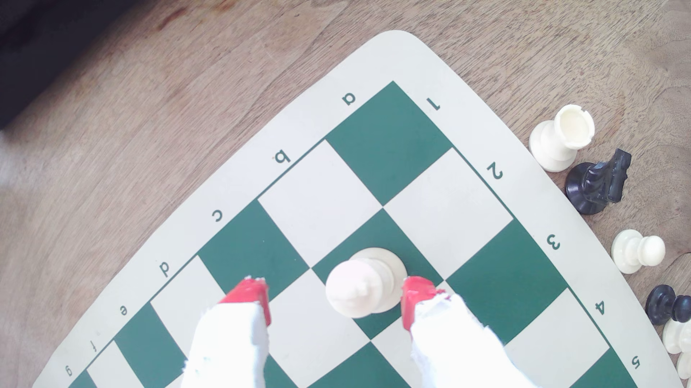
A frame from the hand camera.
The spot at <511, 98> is 0.0 cm above the tabletop.
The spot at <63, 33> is 3.8 cm above the tabletop.
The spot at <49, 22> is 4.9 cm above the tabletop.
